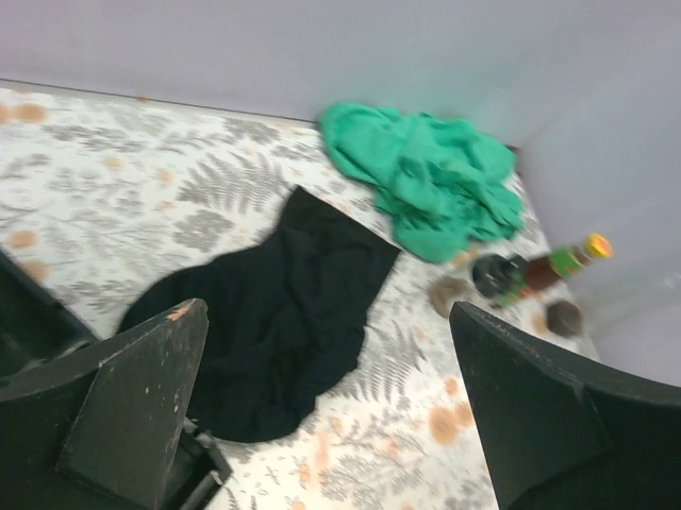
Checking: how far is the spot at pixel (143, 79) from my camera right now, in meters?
Depth: 0.545 m.
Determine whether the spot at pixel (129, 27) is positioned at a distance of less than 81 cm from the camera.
yes
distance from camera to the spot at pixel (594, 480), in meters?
It's about 0.069 m away.
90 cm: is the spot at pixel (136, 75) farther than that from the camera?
no
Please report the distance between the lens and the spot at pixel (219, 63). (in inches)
Estimated at 21.8 in.
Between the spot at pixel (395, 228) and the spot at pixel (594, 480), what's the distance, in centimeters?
I'd say 57.1 cm.
